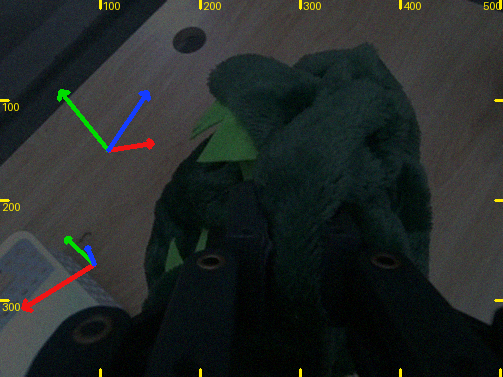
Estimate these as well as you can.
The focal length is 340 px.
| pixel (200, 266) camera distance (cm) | 7.1 |
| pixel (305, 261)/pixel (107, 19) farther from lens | pixel (107, 19) |
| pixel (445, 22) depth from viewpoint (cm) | 45.1 |
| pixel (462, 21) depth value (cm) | 44.9 |
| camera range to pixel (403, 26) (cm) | 45.7 |
